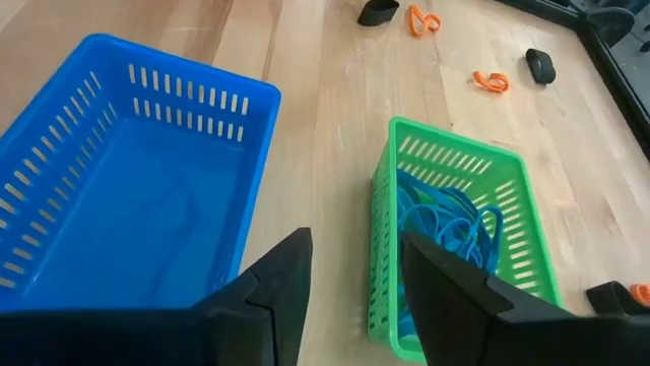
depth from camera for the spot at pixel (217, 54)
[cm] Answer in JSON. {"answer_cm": 28.5}
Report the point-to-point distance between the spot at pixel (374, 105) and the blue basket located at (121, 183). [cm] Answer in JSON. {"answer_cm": 21.8}
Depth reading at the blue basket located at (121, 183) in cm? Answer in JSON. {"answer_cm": 20.4}
